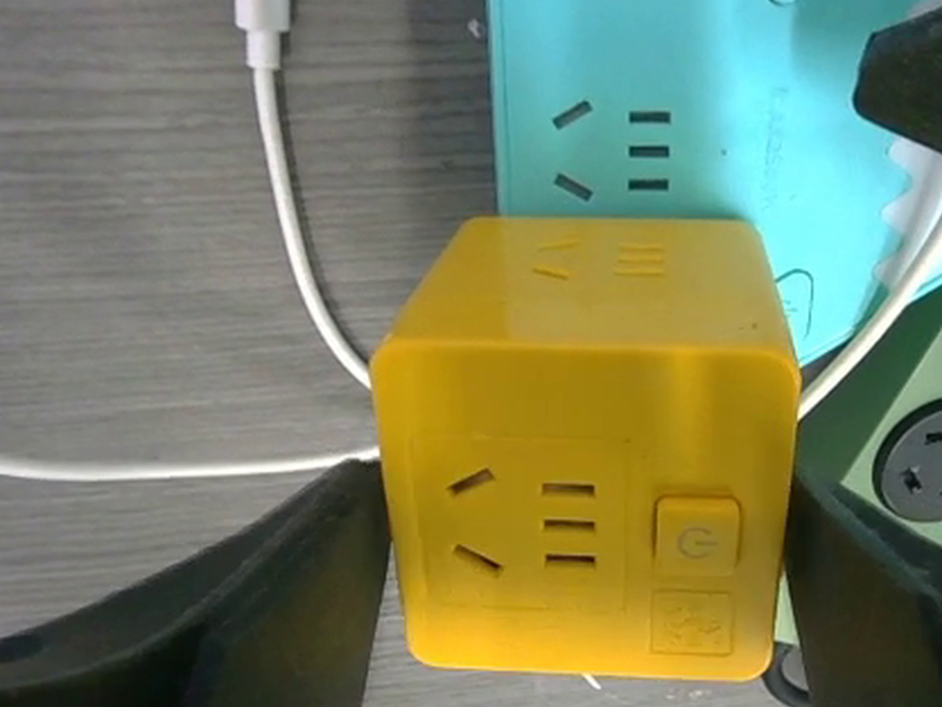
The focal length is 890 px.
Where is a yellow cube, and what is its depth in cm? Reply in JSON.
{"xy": [586, 443], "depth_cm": 12.2}
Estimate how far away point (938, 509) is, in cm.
22.6
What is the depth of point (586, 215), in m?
0.16
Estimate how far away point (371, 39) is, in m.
0.18
